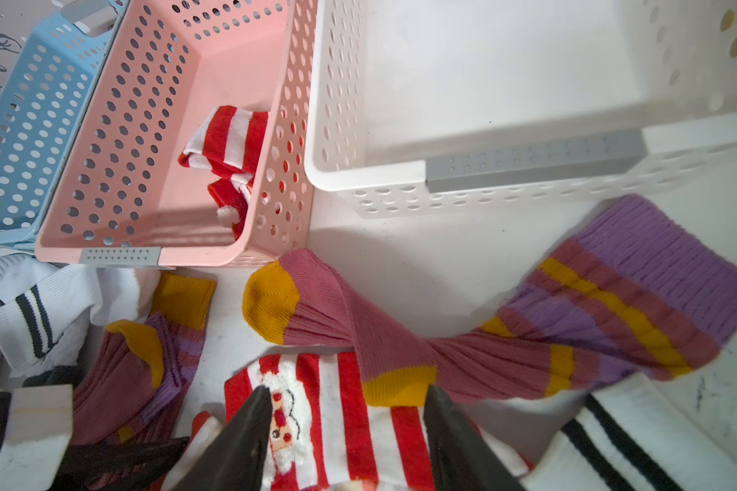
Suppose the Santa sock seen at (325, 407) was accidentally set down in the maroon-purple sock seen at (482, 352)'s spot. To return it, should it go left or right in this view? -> left
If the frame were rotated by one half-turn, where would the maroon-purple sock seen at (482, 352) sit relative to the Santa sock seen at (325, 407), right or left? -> left
